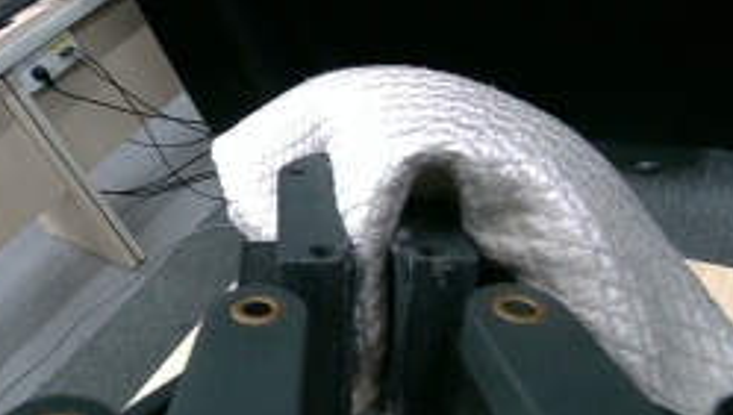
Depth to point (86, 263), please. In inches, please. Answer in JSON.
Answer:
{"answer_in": 77.8}
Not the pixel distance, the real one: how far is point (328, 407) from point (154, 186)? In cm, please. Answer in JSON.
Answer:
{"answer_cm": 221.8}
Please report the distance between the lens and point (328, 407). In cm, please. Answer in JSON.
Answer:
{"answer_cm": 8.3}
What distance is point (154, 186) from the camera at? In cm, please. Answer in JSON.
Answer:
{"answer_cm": 217.2}
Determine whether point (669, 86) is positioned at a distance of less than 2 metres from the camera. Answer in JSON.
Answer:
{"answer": true}
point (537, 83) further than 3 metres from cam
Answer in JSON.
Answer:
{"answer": false}
